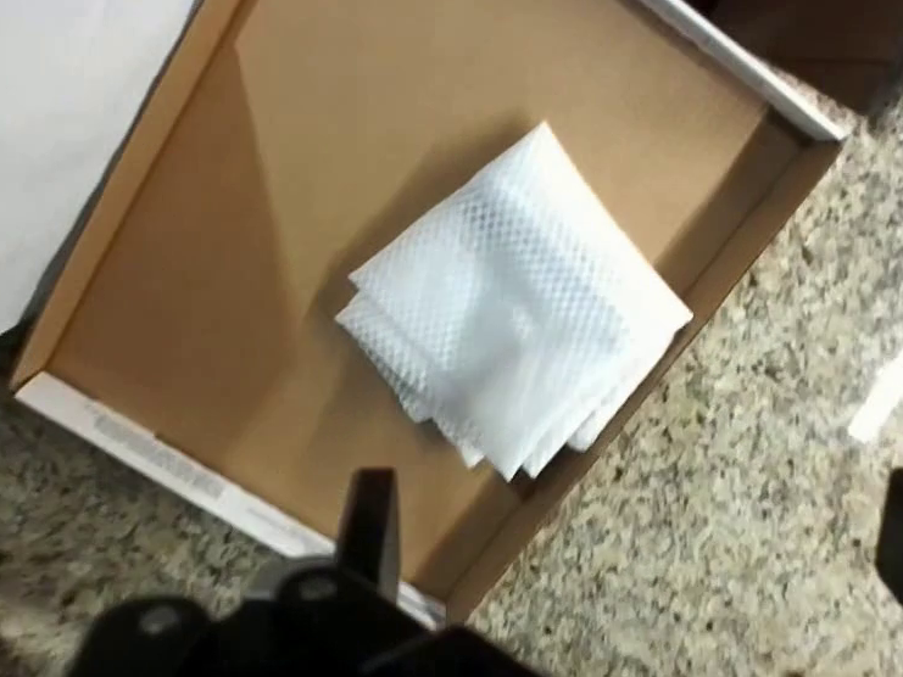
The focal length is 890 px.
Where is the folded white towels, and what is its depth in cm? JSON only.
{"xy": [524, 307], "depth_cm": 52.4}
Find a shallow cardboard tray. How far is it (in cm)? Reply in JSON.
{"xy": [183, 223], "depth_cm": 54.2}
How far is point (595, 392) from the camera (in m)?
0.52
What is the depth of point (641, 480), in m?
0.61
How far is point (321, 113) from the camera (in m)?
0.52
